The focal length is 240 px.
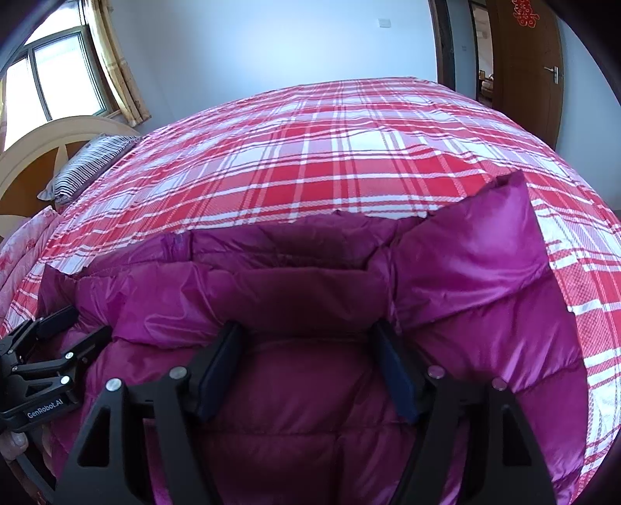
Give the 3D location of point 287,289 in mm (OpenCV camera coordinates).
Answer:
(-7, 10, 99)

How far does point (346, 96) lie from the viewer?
0.508 m

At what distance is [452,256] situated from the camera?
0.295 feet

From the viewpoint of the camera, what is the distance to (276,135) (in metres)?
0.341

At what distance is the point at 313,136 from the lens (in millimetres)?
310

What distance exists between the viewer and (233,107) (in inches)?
29.32

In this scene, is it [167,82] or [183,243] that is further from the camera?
[167,82]

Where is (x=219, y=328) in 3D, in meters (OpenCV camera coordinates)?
(-0.039, 0.030, 0.103)

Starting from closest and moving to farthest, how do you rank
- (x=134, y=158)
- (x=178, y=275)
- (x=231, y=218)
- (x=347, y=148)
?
(x=178, y=275), (x=231, y=218), (x=347, y=148), (x=134, y=158)

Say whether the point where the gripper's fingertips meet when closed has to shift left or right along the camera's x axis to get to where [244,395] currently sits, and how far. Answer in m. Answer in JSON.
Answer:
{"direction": "left", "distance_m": 0.025}

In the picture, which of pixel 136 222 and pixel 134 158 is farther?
pixel 134 158

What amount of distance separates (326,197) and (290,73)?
193.7 centimetres

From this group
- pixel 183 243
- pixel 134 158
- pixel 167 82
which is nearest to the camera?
pixel 183 243

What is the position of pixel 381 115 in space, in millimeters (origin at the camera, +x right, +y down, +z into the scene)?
(142, -272, 352)

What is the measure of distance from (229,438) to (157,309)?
0.244 ft

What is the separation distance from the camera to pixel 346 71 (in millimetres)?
1407

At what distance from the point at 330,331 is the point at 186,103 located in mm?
2394

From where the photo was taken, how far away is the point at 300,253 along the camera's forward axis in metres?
0.115

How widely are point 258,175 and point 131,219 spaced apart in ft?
0.728

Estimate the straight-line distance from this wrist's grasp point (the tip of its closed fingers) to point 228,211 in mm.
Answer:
154

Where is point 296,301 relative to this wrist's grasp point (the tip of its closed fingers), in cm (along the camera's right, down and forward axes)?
(-0.4, -2.1, -3.1)

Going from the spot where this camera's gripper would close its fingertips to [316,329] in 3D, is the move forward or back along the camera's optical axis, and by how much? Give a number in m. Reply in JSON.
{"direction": "back", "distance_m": 0.029}

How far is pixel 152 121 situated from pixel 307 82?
1383 millimetres

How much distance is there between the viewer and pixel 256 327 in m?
0.103

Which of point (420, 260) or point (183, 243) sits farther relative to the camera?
point (183, 243)

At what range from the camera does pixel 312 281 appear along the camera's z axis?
99 mm

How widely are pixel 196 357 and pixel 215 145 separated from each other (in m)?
0.428
